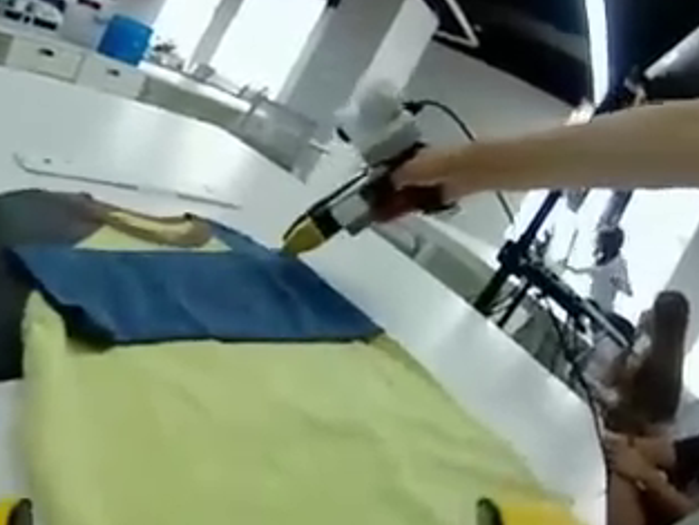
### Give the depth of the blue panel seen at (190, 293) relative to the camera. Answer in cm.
30.8 cm.

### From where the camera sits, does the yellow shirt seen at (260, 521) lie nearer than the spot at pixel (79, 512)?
No.

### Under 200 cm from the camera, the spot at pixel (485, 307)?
Yes.

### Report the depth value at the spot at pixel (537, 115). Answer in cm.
486.6 cm.

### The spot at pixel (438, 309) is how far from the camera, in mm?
703 mm.

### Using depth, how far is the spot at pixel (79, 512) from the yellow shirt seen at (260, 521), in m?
0.077 m.

